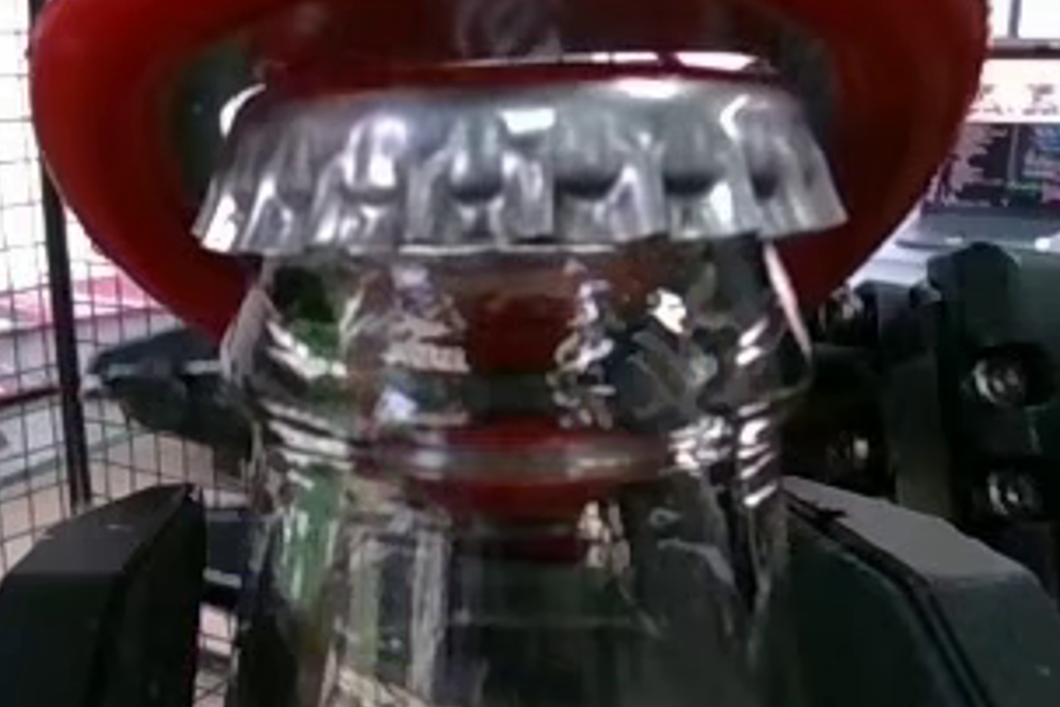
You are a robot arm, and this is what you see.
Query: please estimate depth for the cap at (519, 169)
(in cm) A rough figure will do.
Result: 7 cm
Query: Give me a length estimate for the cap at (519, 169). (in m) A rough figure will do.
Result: 0.03 m
